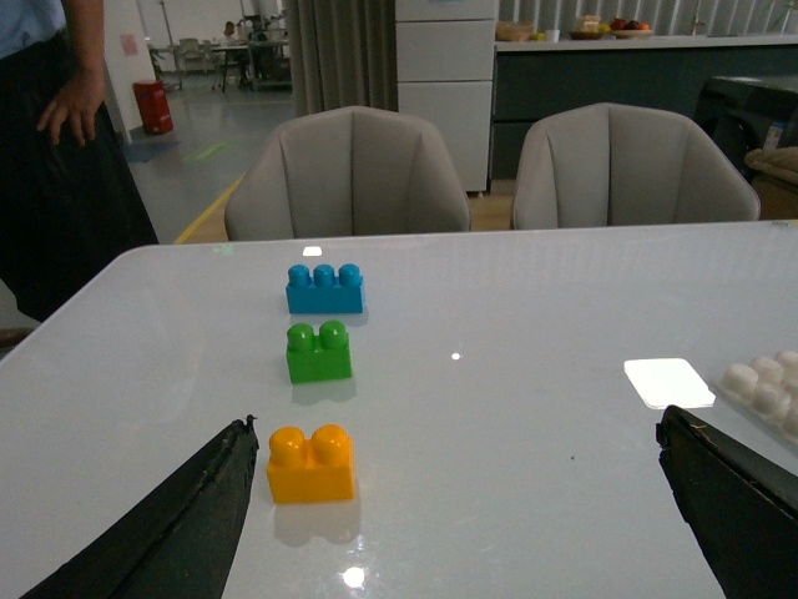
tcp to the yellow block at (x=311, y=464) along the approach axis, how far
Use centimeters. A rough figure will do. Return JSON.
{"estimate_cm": 18}
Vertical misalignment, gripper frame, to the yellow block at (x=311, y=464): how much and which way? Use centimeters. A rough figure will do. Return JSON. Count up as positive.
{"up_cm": -22}
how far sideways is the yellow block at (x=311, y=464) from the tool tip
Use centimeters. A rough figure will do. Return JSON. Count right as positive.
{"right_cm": -7}
